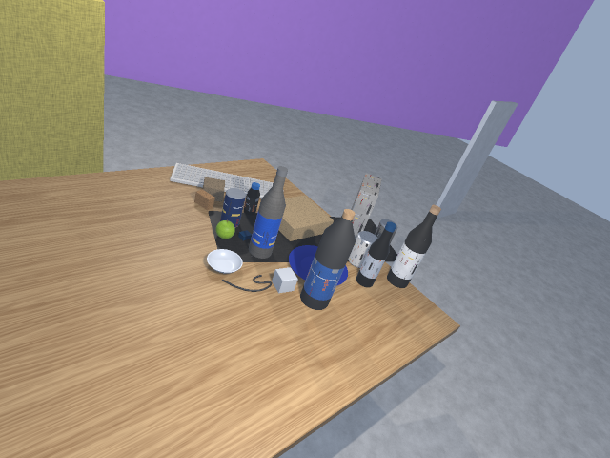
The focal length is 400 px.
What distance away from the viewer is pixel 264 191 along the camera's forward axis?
5.243ft

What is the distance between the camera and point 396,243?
2.828 metres

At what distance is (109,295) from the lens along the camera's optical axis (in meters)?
0.996

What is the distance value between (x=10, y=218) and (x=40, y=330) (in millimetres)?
427

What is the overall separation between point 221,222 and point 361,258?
47.4 centimetres

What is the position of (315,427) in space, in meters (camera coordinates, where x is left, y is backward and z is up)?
(-0.024, -0.873, -0.429)

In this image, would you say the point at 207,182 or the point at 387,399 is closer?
the point at 207,182

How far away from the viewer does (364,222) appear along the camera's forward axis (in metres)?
1.434

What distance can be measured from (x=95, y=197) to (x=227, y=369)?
0.752 m

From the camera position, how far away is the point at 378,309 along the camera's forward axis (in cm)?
123.5

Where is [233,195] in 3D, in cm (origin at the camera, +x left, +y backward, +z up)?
(22.9, -130.5, 10.9)

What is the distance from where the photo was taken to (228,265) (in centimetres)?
120.0

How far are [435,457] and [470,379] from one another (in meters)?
0.518

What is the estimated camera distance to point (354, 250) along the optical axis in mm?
1363

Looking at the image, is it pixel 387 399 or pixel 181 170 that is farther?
pixel 387 399

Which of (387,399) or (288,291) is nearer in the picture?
(288,291)

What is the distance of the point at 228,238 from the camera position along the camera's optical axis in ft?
4.240
